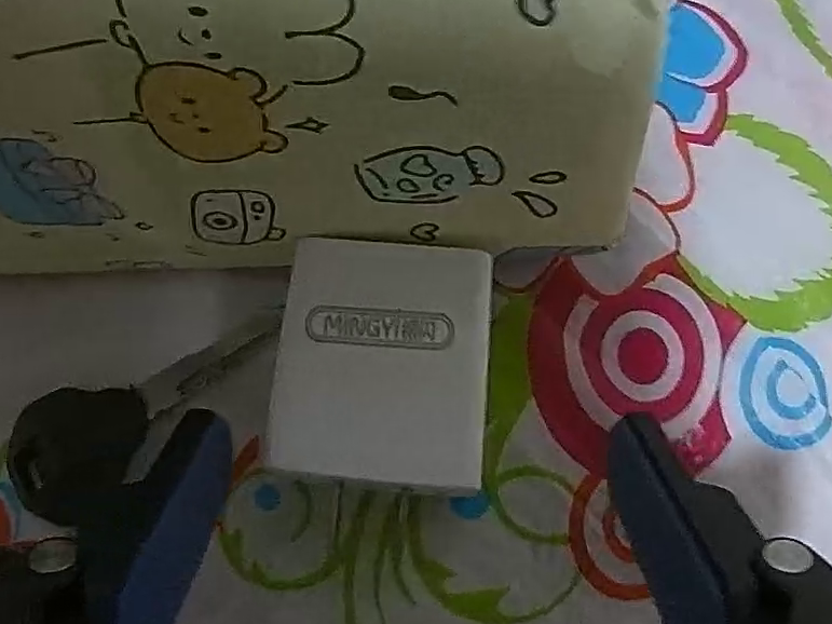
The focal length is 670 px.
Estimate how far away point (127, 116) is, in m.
0.088
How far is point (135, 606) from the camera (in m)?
0.071
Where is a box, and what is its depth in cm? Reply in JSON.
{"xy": [425, 50], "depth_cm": 8.0}
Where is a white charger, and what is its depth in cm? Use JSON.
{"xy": [383, 342], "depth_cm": 12.0}
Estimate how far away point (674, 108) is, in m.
0.168
